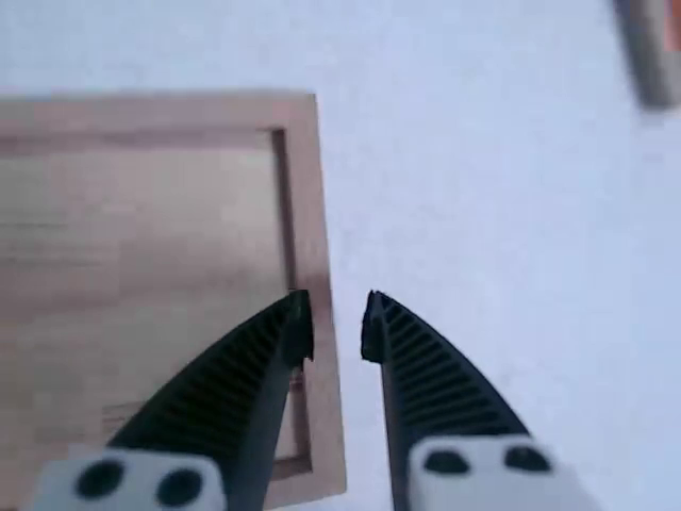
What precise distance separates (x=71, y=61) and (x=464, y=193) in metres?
0.14

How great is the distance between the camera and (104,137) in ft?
0.48

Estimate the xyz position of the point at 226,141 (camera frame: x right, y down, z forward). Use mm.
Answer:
(-40, -37, 154)

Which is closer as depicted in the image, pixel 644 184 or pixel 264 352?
pixel 264 352

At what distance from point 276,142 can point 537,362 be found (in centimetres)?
13.8

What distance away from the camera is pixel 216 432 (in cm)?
8.6

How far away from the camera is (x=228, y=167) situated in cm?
15.6

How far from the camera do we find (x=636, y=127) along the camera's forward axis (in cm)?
20.6

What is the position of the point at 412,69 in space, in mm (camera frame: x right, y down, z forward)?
(23, -69, 179)

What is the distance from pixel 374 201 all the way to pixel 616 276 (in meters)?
0.11

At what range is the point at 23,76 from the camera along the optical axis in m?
0.15

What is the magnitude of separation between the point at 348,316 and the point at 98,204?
9.1cm

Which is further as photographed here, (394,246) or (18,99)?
(394,246)

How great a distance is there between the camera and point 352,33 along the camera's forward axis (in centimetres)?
17.3

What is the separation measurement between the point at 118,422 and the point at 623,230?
0.21m

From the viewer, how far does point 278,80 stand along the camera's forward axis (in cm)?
16.6

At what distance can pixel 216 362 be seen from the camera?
0.339 ft

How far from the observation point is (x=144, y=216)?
5.97 inches

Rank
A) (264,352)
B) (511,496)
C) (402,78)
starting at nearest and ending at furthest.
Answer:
(511,496) < (264,352) < (402,78)

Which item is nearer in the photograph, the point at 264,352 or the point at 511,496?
the point at 511,496

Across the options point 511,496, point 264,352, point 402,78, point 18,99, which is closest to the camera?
point 511,496

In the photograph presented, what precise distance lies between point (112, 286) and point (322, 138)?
0.09 metres

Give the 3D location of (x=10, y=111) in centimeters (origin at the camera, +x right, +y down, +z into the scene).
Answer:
(-9.8, -4.1, 13.7)
